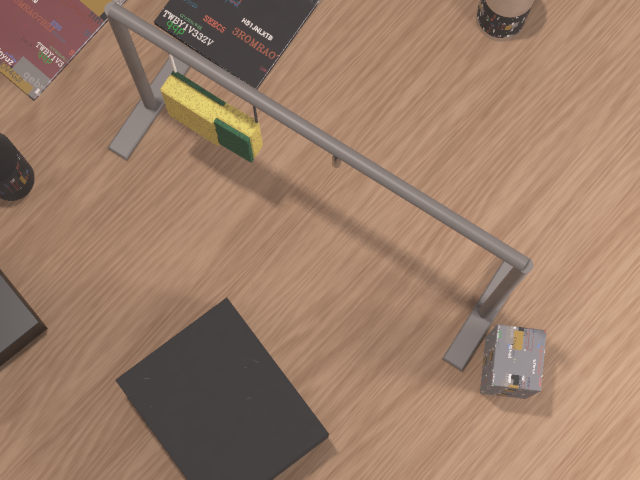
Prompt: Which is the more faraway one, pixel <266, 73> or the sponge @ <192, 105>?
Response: pixel <266, 73>

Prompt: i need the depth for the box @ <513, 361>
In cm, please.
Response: 181 centimeters

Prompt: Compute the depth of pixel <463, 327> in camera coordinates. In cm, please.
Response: 194 centimeters

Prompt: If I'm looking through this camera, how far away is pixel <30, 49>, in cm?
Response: 200 centimeters

